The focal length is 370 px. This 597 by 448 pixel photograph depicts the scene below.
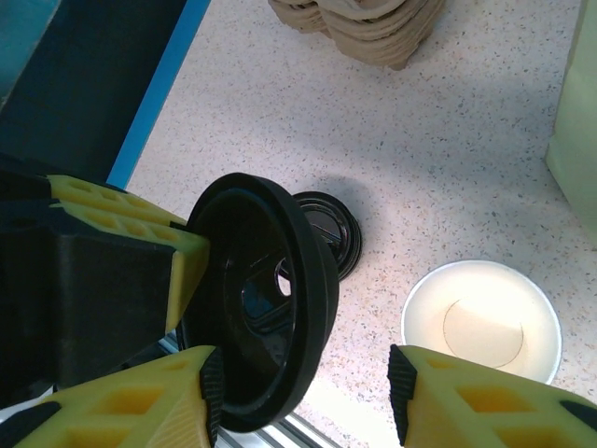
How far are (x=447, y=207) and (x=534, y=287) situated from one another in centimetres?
15.0

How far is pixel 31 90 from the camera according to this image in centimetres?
52.0

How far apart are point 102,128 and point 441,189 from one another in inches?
21.96

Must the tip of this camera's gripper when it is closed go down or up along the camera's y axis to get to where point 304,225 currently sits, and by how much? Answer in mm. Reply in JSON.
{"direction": "up", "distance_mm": 35}

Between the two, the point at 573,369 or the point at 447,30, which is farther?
the point at 447,30

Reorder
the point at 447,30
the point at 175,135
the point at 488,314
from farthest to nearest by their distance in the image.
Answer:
the point at 175,135 → the point at 447,30 → the point at 488,314

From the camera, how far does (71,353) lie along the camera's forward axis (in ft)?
0.36

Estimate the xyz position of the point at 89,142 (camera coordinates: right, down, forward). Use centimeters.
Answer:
(-35.3, -14.3, 60.7)

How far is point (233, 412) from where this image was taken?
123 millimetres

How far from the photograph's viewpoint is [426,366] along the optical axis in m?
0.08

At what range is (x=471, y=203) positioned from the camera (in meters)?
0.34

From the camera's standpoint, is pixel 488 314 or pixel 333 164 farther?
pixel 333 164

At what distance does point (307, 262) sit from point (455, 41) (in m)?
0.38

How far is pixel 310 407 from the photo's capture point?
1.199 ft

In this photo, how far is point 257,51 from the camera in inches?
20.68

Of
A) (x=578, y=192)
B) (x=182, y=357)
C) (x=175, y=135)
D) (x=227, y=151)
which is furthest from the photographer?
(x=175, y=135)

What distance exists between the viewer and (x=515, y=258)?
1.023 ft

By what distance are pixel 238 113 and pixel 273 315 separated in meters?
0.42

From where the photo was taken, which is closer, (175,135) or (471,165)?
(471,165)

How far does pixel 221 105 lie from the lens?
53.5cm

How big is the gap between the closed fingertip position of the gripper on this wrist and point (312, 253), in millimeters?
33

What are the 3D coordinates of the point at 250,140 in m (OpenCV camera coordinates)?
(-0.066, -0.117, 0.491)

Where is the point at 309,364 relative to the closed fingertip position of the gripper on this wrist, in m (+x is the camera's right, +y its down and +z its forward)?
(0.001, 0.007, 0.019)

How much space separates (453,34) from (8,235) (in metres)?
0.43

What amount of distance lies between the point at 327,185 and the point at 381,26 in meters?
0.17

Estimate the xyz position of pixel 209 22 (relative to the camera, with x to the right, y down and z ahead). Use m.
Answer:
(-0.149, -0.339, 0.599)

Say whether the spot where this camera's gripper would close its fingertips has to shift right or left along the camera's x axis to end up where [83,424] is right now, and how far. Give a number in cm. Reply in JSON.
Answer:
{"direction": "left", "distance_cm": 3.6}
